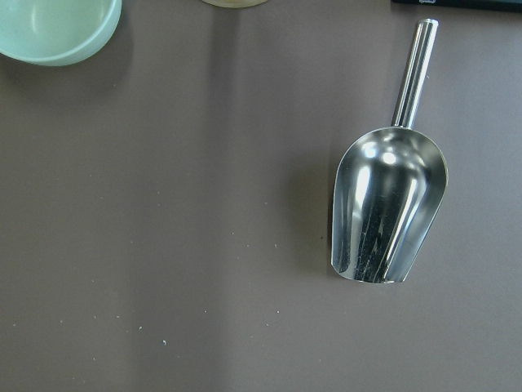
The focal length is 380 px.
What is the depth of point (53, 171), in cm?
37.0
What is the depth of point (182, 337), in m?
0.364
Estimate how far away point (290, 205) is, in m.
0.369
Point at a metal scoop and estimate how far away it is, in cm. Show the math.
Pixel: (392, 171)
Endpoints: (360, 138), (445, 167)
Span in the image = √((445 − 360)² + (167 − 138)²) = 90 px
Physical span ≈ 7.8 cm
Depth = focal length × physical span ÷ span in the image = 380 × 7.8 ÷ 90 = 32.9 cm
